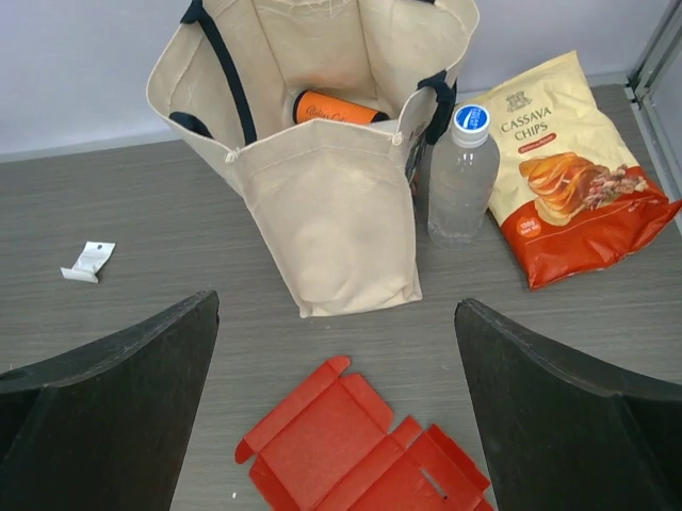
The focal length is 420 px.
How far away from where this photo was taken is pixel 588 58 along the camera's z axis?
0.57 m

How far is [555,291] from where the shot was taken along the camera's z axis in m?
0.47

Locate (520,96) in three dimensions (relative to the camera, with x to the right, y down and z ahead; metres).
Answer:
(0.225, -0.201, 0.524)

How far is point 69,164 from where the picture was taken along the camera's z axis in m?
0.71

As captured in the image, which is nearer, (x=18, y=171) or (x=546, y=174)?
(x=546, y=174)

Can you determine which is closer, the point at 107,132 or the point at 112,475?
the point at 112,475

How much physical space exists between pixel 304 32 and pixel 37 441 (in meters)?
0.51

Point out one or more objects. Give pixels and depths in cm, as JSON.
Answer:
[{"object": "blue cap", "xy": [471, 120], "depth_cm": 33.3}, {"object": "orange cylinder", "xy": [339, 109], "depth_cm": 58.0}, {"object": "cassava chips packet", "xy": [565, 170], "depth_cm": 50.0}]

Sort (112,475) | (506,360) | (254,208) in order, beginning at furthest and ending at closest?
(254,208)
(506,360)
(112,475)

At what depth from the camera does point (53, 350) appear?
55.6 cm

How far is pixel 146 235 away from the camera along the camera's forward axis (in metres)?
0.61

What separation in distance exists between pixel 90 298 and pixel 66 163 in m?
0.28

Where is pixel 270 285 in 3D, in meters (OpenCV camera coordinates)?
(-0.094, 0.040, 0.541)

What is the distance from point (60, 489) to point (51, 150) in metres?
0.83

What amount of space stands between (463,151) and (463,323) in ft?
0.81

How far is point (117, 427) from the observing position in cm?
8.5

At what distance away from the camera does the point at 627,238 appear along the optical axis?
1.514 feet

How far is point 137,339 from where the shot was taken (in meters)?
0.10
